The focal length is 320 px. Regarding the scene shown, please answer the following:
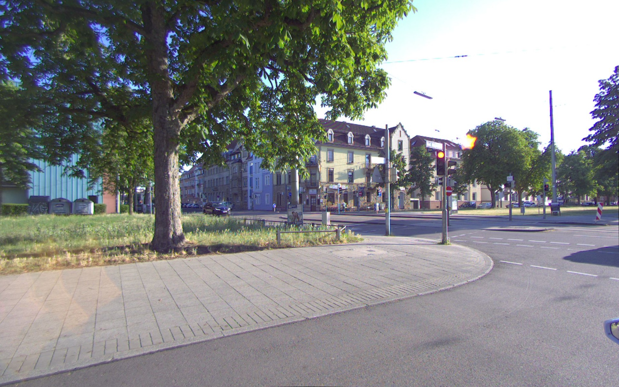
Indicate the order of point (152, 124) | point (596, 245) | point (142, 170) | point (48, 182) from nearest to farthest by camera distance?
point (152, 124), point (596, 245), point (142, 170), point (48, 182)

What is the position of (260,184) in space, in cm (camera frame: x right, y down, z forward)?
(-1136, -232, 6991)

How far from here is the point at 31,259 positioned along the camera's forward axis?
6310 mm

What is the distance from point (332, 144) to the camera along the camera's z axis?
57294mm

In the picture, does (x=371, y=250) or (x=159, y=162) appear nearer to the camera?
(x=159, y=162)

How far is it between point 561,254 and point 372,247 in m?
5.07

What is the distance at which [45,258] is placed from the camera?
6365 millimetres

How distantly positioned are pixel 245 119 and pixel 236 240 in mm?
4490

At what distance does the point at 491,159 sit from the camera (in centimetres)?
5883

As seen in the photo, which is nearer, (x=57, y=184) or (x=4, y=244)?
(x=4, y=244)

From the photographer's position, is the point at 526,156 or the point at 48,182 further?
the point at 526,156

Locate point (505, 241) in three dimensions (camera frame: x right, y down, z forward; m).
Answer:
(6.97, 1.56, 11.43)

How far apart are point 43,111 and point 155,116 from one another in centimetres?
447

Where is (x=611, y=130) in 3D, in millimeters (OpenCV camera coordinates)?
(27723, -5830, 29408)

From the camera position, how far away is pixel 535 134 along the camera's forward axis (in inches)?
2476

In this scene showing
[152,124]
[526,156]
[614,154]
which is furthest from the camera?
[526,156]

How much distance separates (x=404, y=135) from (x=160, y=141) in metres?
65.1

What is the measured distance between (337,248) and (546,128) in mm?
32153

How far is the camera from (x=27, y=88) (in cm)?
803

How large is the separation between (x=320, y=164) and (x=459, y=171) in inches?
1168

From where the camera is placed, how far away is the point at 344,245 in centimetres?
905

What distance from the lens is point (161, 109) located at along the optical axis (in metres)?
7.56

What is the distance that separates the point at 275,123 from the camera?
11.6 m
